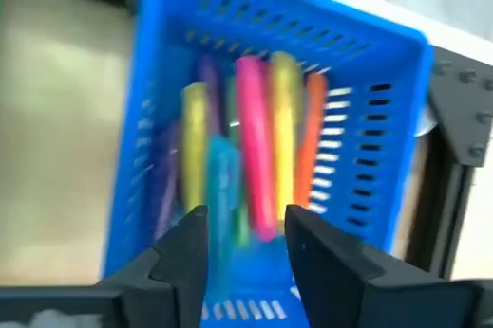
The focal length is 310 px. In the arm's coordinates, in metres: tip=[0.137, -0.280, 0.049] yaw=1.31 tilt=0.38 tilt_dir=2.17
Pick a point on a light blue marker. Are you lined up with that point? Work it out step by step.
Light blue marker: pixel (224, 190)
Going straight down, the gripper lands at: (235, 208)
Offset right in the image ~ -0.004 m
Offset up in the image ~ 0.008 m
Image right, in the arm's axes = (cos(yaw), sin(yaw)) = (cos(1.31), sin(1.31)) = (0.258, 0.966)
Image up, in the arm's axes = (-sin(yaw), cos(yaw)) = (-0.966, 0.258)
Move = offset right * image right + offset up * image up = -0.004 * (0.258, 0.966) + 0.008 * (-0.966, 0.258) = (-0.009, -0.002) m
New position = tip + move = (0.137, -0.280) + (-0.009, -0.002) = (0.128, -0.282) m
Length of the move = sqrt((-0.009)**2 + (-0.002)**2) = 0.009 m
Lined up (within 0.02 m)? 0.009 < 0.02, so yes
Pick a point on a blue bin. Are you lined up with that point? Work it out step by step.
Blue bin: pixel (274, 133)
Going straight down, the gripper lands at: (235, 208)
Offset right in the image ~ 0.023 m
Offset up in the image ~ 0.033 m
Image right, in the arm's axes = (cos(yaw), sin(yaw)) = (cos(1.31), sin(1.31)) = (0.258, 0.966)
Image up, in the arm's axes = (-sin(yaw), cos(yaw)) = (-0.966, 0.258)
Move = offset right * image right + offset up * image up = 0.023 * (0.258, 0.966) + 0.033 * (-0.966, 0.258) = (-0.026, 0.031) m
New position = tip + move = (0.137, -0.280) + (-0.026, 0.031) = (0.111, -0.249) m
Length of the move = sqrt((-0.026)**2 + 0.031**2) = 0.040 m
Lined up (within 0.02 m)? 0.040 >= 0.02, so no
